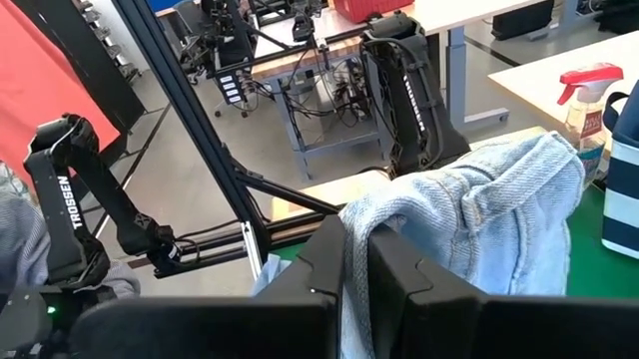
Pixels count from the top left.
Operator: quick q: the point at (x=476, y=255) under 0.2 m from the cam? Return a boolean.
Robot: True
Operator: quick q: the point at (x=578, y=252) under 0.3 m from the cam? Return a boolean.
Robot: False
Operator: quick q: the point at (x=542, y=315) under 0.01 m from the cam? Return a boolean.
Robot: False
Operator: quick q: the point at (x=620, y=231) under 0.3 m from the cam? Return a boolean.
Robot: False
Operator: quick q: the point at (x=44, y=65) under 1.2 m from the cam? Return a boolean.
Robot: False
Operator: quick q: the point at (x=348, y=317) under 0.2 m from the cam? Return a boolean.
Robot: True
